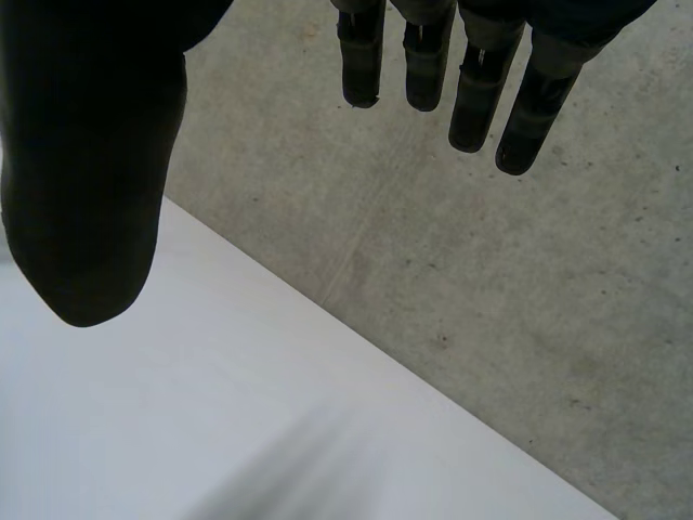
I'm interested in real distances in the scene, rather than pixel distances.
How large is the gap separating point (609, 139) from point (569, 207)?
102mm

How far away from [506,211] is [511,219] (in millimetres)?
14

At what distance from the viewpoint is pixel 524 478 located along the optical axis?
1.877ft

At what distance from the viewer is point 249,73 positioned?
790 millimetres

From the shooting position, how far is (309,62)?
740 mm

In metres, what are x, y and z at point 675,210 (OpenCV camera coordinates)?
(0.432, -0.060, 0.549)

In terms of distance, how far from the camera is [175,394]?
410mm

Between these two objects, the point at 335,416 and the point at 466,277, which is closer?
the point at 335,416

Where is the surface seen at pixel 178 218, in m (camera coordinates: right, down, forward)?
(-0.315, -0.073, 0.814)

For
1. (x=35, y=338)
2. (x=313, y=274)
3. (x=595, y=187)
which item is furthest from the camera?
(x=313, y=274)

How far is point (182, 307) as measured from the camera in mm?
552

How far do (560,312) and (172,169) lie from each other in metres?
0.761

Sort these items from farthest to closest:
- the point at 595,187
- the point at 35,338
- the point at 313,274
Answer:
the point at 313,274
the point at 595,187
the point at 35,338

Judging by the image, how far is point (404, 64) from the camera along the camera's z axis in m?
0.675

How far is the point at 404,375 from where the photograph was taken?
2.212ft

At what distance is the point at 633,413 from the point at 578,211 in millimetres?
288

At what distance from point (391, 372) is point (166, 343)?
344mm

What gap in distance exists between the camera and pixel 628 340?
0.580 metres

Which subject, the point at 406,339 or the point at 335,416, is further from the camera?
the point at 406,339

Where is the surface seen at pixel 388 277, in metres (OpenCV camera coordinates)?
(0.076, 0.035, 0.711)

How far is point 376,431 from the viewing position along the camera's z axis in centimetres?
50.4

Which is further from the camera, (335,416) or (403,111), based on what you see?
(403,111)

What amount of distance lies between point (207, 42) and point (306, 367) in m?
0.655
